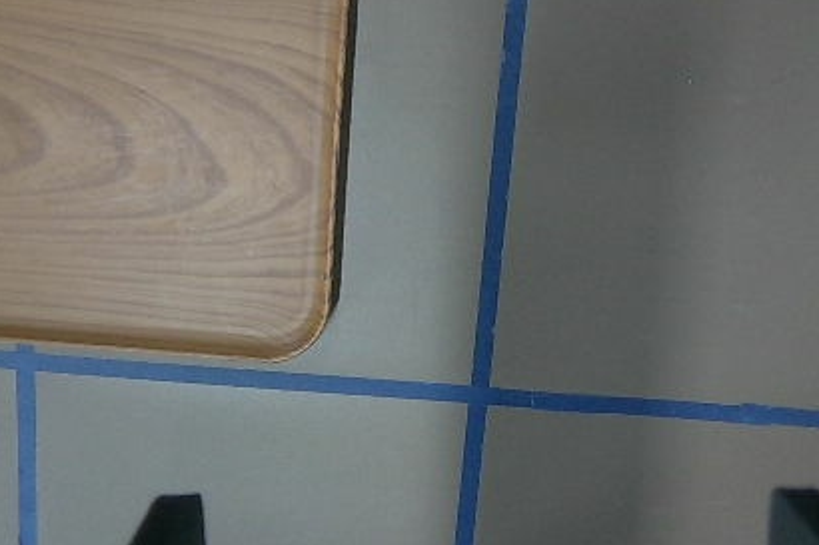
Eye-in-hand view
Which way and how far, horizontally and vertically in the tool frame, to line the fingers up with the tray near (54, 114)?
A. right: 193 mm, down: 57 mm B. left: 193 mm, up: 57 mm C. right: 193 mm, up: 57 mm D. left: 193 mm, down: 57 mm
B
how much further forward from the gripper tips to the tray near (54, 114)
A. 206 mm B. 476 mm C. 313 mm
C
